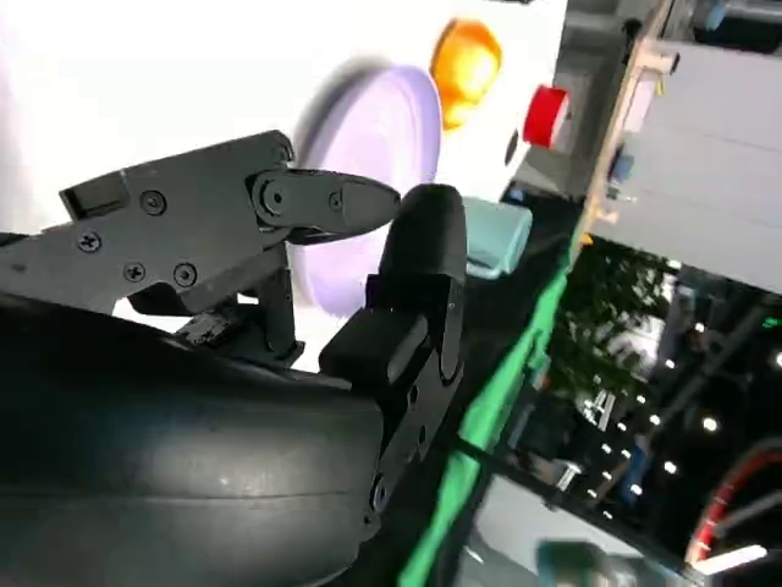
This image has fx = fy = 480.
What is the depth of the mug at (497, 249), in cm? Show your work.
Physical size ≈ 8.9 cm
Endpoints: (497, 203), (497, 276)
Size in pixels = 276 - 203 = 73 px
Distance = focal length * physical size / size in pixels = 480 * 8.9 / 73 = 58.5 cm
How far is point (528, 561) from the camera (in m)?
1.424
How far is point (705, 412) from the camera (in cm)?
446.1
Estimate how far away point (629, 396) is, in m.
4.709
